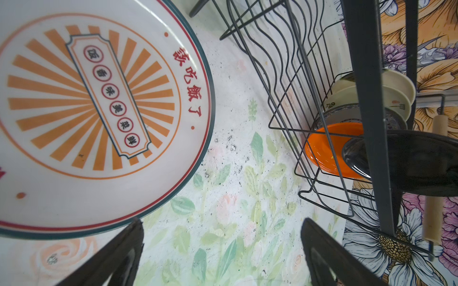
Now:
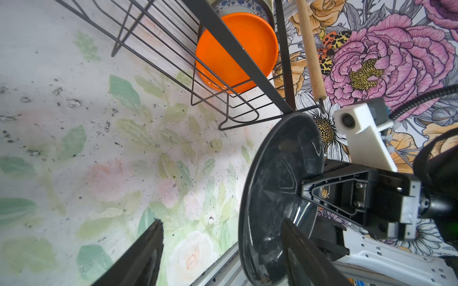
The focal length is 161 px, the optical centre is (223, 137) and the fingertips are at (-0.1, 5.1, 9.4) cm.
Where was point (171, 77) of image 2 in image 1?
[287, 139]
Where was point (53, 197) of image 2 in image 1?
[202, 208]
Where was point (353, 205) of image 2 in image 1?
out of view
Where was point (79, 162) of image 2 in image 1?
[219, 189]
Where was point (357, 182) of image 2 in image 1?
out of view
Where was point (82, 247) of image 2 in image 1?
[199, 249]
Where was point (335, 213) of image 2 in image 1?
out of view
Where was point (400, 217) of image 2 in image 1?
out of view
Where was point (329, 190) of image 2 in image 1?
out of view
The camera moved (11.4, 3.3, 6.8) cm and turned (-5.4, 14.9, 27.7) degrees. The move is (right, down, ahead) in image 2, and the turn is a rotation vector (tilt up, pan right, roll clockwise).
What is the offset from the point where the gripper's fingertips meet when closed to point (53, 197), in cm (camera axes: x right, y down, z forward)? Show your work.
In image 1: (202, 208)
Lens distortion: small
Without the rotation = (202, 208) rotated by (5.4, -14.9, -27.7) degrees = (193, 205)
Disparity in x = 193 - 53 = 140 px
Pixels from centre = 193 - 223 = -30 px
Depth = (focal length * move right - pixels from centre * move ahead) / disparity = (161 * 11.4 - (-30) * 6.8) / 140 = (1835.4 - (-204)) / 140 = 2039.4 / 140 = 14.6 cm
Right of the camera: about -15.4 cm
Down from the camera: about 5.2 cm
Offset = (right, down, depth) - fingertips = (-15.4, 5.2, 14.6) - (-0.1, 5.1, 9.4) = (-15.3, 0.1, 5.2) cm
Would closing now pinch that exact spot? no
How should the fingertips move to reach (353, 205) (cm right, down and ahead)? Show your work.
In image 1: out of view, so can't triangulate
Depth: about 19.1 cm
Right of the camera: about 15.6 cm
Down from the camera: about 7.6 cm
Offset = (right, down, depth) - fingertips = (15.6, 7.6, 19.1) - (-0.1, 5.1, 9.4) = (15.7, 2.5, 9.7) cm
Would closing now pinch that exact spot? no
